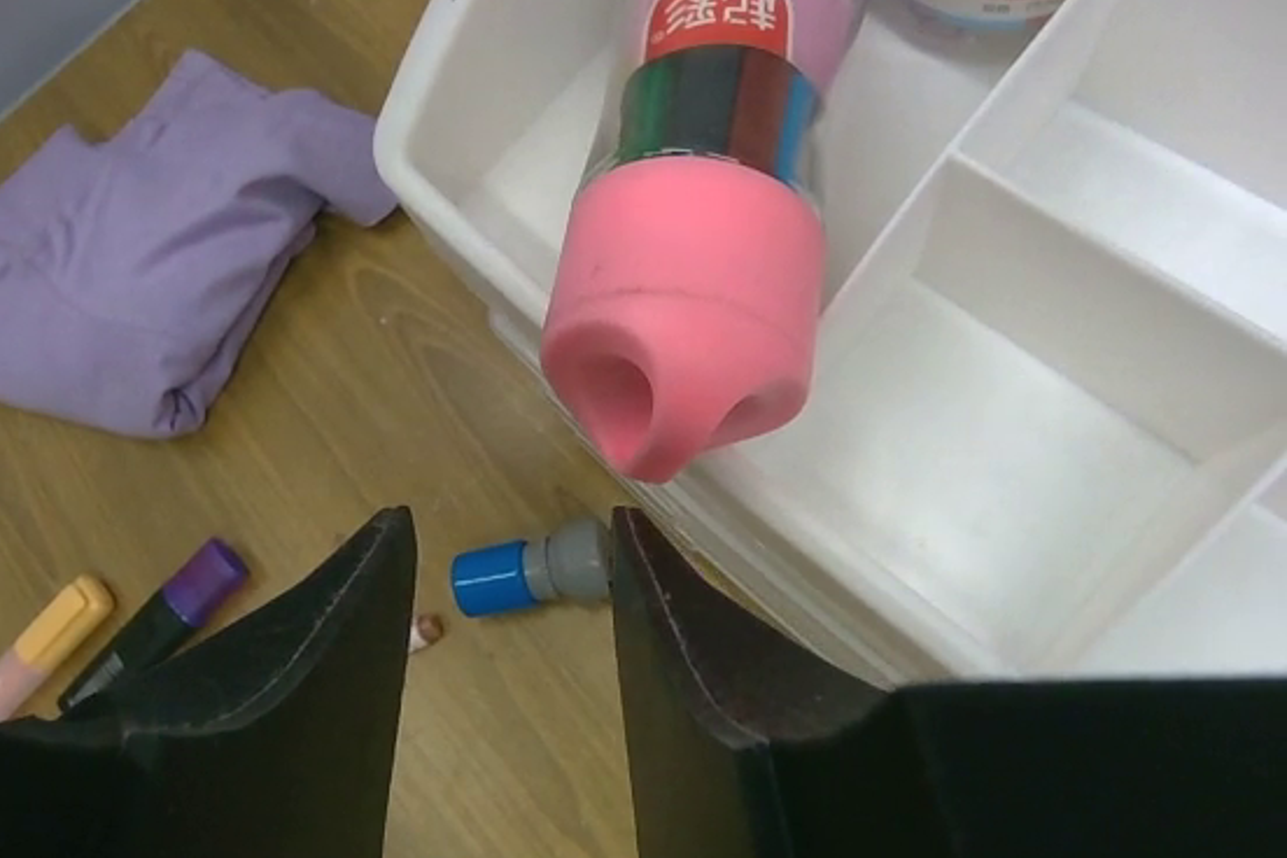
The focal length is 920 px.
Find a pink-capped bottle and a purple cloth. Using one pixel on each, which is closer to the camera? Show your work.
Pink-capped bottle: pixel (677, 343), depth ≈ 12.6 cm
Purple cloth: pixel (103, 287), depth ≈ 44.5 cm
Compare the depths: 12.6 < 44.5
Closer: pink-capped bottle
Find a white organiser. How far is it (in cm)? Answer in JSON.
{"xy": [1024, 479], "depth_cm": 16.9}
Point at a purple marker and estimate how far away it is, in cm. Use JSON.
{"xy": [211, 577], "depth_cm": 41.2}
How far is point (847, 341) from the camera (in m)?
0.177
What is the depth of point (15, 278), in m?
0.464
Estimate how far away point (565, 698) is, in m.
0.375
